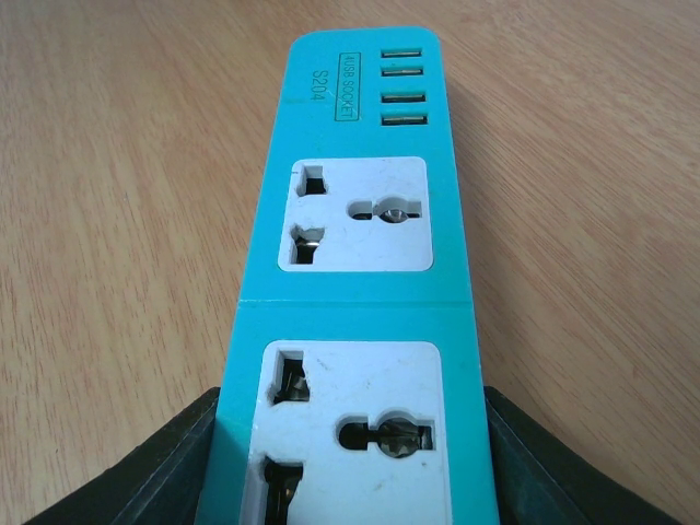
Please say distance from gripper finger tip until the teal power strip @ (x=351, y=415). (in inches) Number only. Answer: 0.9
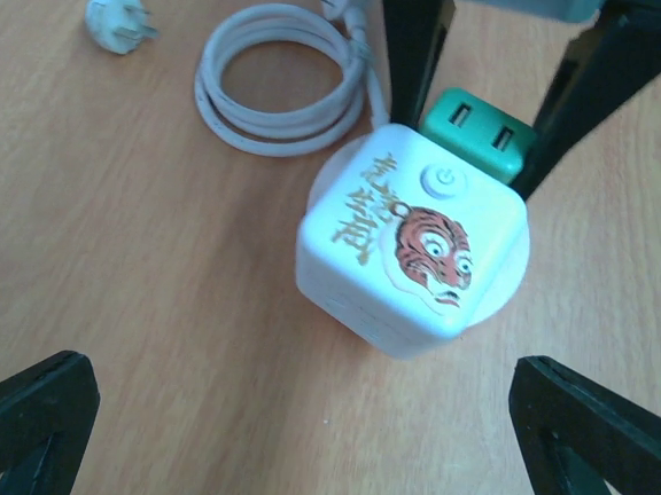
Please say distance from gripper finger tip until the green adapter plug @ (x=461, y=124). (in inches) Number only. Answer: 4.6
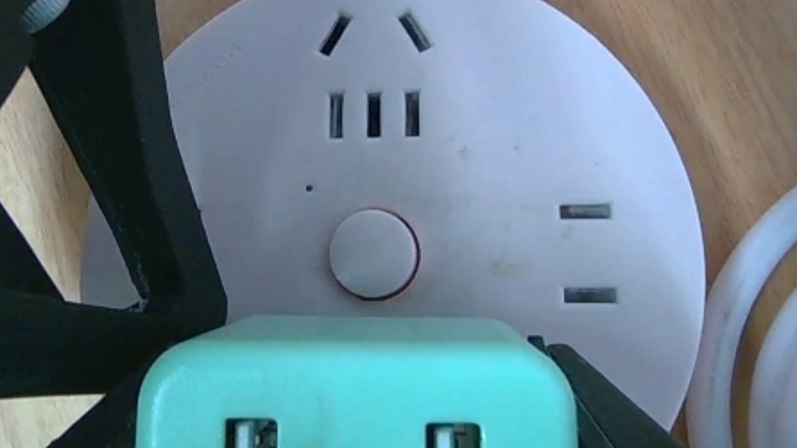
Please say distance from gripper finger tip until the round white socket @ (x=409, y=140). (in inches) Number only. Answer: 1.5
